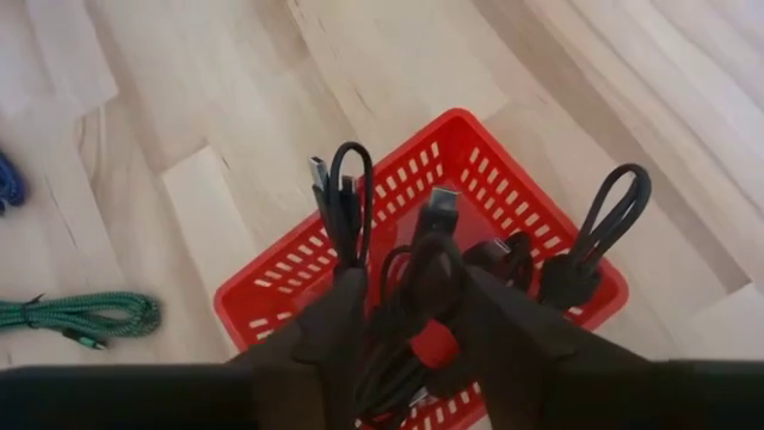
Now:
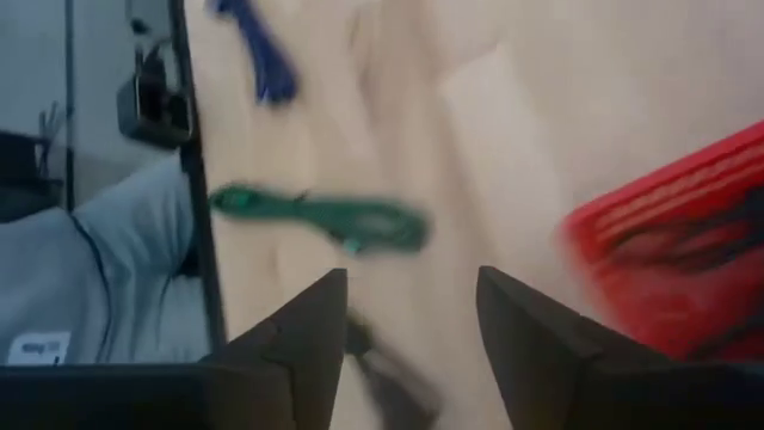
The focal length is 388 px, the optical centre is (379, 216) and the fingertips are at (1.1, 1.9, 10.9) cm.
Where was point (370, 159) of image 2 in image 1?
[104, 253]
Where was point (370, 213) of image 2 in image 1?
[103, 305]
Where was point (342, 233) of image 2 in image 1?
[76, 331]
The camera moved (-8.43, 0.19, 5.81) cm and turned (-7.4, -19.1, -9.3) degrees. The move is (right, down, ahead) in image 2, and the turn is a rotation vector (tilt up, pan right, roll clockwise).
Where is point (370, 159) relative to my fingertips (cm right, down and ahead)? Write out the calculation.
Same point in image 1: (104, 253)
Lens distortion: small
Corrected for the turn = (104, 253) rotated by (7.4, 19.1, 9.3) degrees = (267, 172)
Shift in x = 267 - 370 = -103 px
Pixels from centre = 267 - 379 = -112 px
Depth = (focal length * move right - pixels from centre * move ahead) / shift = (388 * (-8.43) - (-112) * 5.81) / (-103) = (-3270.84 - (-650.72)) / (-103) = -2620.12 / (-103) = 25.4 cm
Right of the camera = (x - centre x) * depth / focal length = (370 - 379) * 25.4 / 388 = -0.6 cm
Down from the camera = (y - centre y) * depth / focal length = (159 - 216) * 25.4 / 388 = -3.7 cm
From the fingertips = (right, down, depth) - fingertips = (-0.6, -3.7, 25.4) - (1.1, 1.9, 10.9) = (-1.7, -5.6, 14.5) cm
Between the fingers? no
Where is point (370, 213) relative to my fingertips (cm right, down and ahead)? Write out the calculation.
Same point in image 1: (103, 305)
Lens distortion: small
Corrected for the turn = (103, 305) rotated by (7.4, 19.1, 9.3) degrees = (262, 215)
Shift in x = 262 - 370 = -108 px
Pixels from centre = 262 - 379 = -117 px
Depth = (focal length * move right - pixels from centre * move ahead) / shift = (388 * (-8.43) - (-117) * 5.81) / (-108) = (-3270.84 - (-679.77)) / (-108) = -2591.07 / (-108) = 24.0 cm
Right of the camera = (x - centre x) * depth / focal length = (370 - 379) * 24.0 / 388 = -0.6 cm
Down from the camera = (y - centre y) * depth / focal length = (213 - 216) * 24.0 / 388 = -0.2 cm
From the fingertips = (right, down, depth) - fingertips = (-0.6, -0.2, 24.0) - (1.1, 1.9, 10.9) = (-1.7, -2.1, 13.1) cm
Between the fingers? no
